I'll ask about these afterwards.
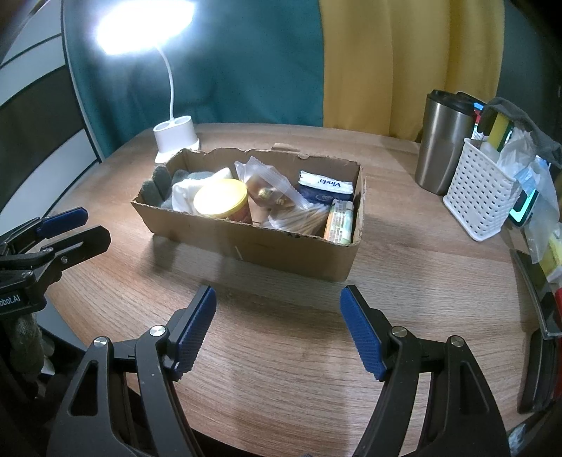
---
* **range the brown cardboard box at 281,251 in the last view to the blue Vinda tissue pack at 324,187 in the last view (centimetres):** 7
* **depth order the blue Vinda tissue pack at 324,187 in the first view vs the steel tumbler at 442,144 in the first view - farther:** steel tumbler
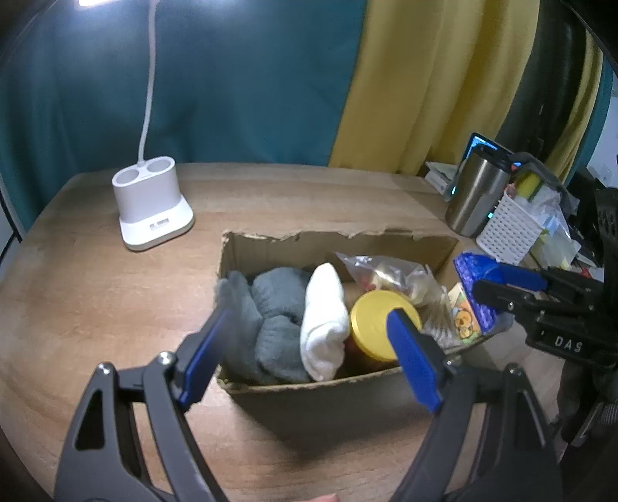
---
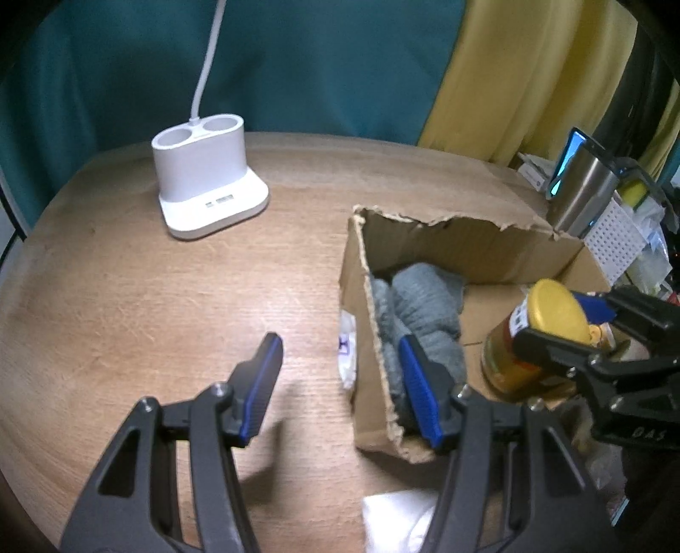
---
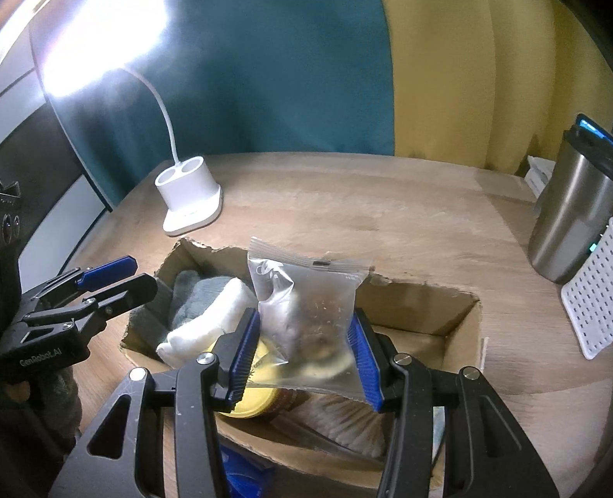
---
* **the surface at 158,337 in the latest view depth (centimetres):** 18
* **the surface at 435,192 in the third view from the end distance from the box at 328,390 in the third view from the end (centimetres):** 49
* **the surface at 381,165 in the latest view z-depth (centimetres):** 36
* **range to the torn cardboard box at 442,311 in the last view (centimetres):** 15
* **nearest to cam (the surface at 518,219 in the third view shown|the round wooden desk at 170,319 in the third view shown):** round wooden desk at 170,319 in the third view shown
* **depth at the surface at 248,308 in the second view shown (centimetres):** 18
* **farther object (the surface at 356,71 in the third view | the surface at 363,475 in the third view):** surface at 356,71 in the third view
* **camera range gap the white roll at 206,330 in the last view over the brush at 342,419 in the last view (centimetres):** 3
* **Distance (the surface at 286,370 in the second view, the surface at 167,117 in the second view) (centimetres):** 44
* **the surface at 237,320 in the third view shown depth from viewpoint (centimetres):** 16
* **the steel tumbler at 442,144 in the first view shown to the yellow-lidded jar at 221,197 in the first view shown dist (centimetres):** 32
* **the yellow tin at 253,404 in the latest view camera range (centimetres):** 11
